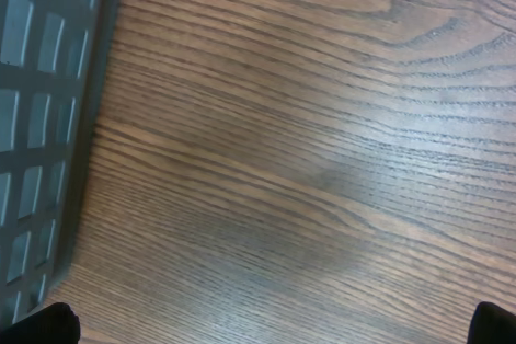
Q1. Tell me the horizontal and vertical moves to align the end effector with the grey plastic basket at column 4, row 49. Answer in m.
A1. 0.107 meters left, 0.063 meters up

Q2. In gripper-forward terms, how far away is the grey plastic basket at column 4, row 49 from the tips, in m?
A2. 0.085 meters

